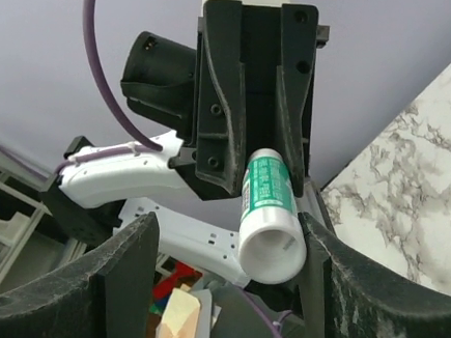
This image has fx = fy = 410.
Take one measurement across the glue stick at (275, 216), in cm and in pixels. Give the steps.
Physical size ≈ 1.8 cm
Endpoints: (242, 216), (297, 216)
Size in pixels = 297 - 242 = 55 px
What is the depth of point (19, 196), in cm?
254.4
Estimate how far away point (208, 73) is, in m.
0.233
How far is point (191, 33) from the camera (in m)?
0.682
